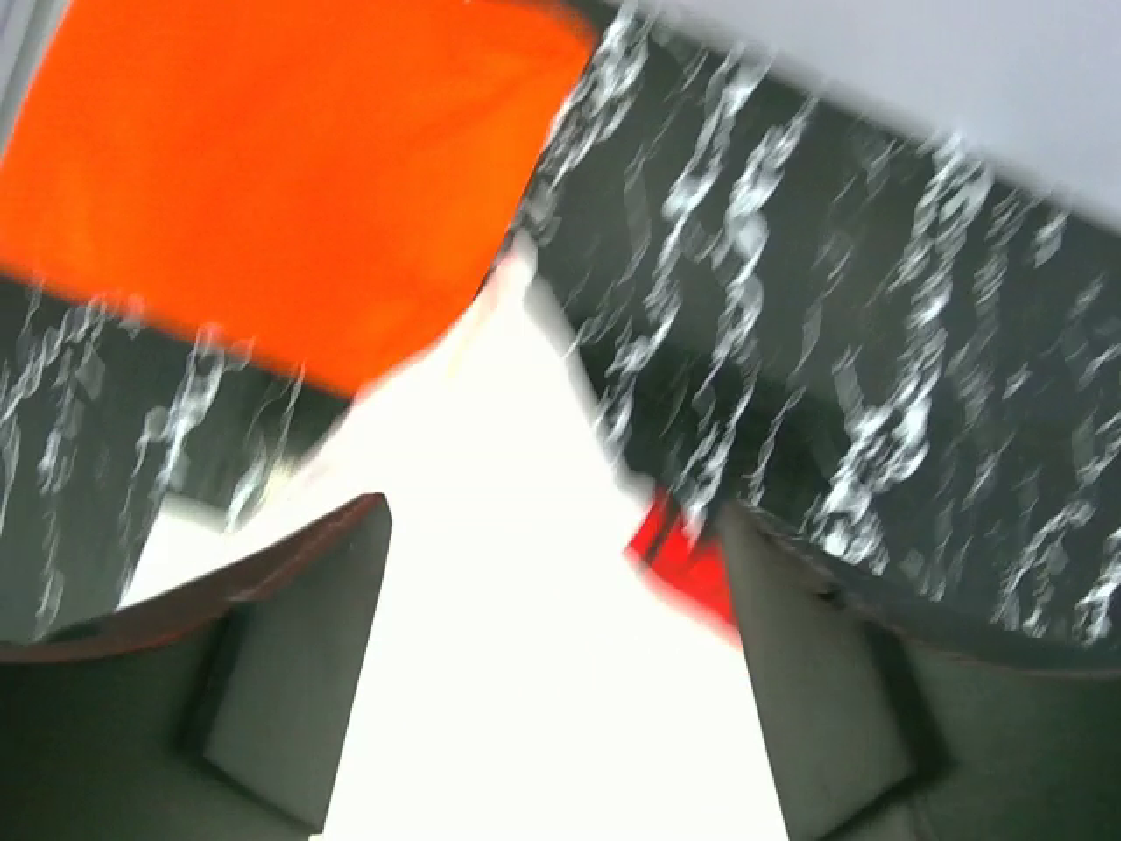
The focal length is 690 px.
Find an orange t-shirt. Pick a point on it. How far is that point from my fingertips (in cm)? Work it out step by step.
Where the fingertips would meet: at (554, 515), depth ≈ 14.9 cm
Orange t-shirt: at (298, 174), depth ≈ 33.9 cm
Forward = object depth - fingertip depth = 33.9 - 14.9 = 19.0 cm
Right of the fingertips ≈ -13.0 cm
Down from the fingertips ≈ -14.5 cm
Total distance = √(forward² + right² + down²) = √(19.0² + (-13.0)² + (-14.5)²) = 27.2 cm
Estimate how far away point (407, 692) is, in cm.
37.5
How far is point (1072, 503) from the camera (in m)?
0.470
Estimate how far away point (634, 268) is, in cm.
40.2
